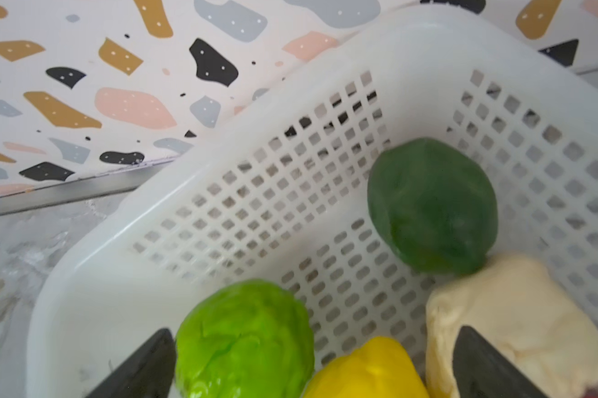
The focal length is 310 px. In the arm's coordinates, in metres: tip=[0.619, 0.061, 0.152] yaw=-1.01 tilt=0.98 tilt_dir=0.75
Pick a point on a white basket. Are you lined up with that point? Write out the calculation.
White basket: at (311, 181)
Going straight down, the gripper lands at: (364, 342)
Gap right in the picture ~ -0.021 m
Gap up in the picture ~ 0.087 m
Picture right, in the arm's axes = (cos(yaw), sin(yaw)) = (cos(-1.01), sin(-1.01)) = (0.532, -0.847)
Picture up, in the arm's axes = (-sin(yaw), cos(yaw)) = (0.847, 0.532)
Move = gap right * picture right + gap up * picture up = -0.021 * (0.532, -0.847) + 0.087 * (0.847, 0.532) = (0.063, 0.064) m
Target = tip + move = (0.619, 0.061) + (0.063, 0.064) = (0.682, 0.125) m
Distance to move = sqrt(0.063**2 + 0.064**2) = 0.090 m
Lined up (within 0.02 m)? 0.090 >= 0.02, so no
